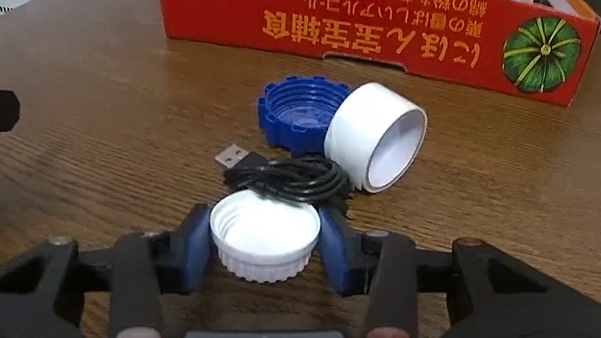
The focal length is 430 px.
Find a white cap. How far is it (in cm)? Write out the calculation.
Location: (265, 236)
Edge pixels: (210, 226), (312, 250)
Span in pixels = sqrt((312 - 210)^2 + (250 - 226)^2) = 105 px
Actual span ≈ 3.2 cm
Distance = focal length * actual span / span in pixels = 430 * 3.2 / 105 = 13.1 cm
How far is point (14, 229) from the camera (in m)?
0.17
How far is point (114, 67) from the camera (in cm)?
29.5
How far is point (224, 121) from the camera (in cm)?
23.9
